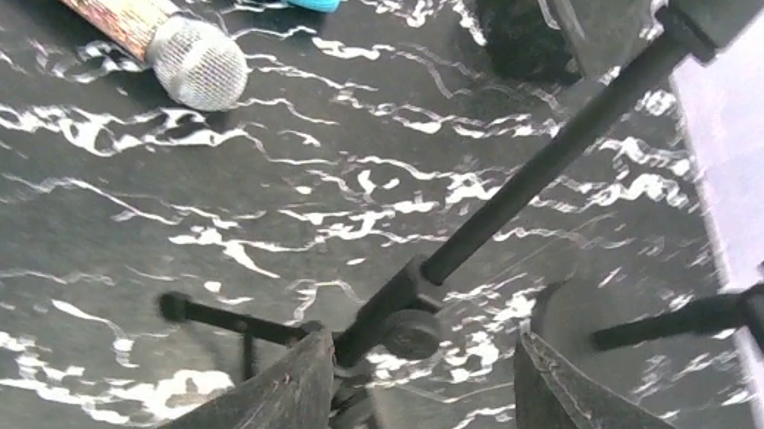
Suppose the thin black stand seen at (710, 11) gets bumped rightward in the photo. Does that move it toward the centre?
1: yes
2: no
2
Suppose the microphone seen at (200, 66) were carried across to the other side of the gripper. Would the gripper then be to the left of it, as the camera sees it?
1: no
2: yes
2
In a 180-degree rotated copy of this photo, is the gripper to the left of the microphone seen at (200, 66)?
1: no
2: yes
2
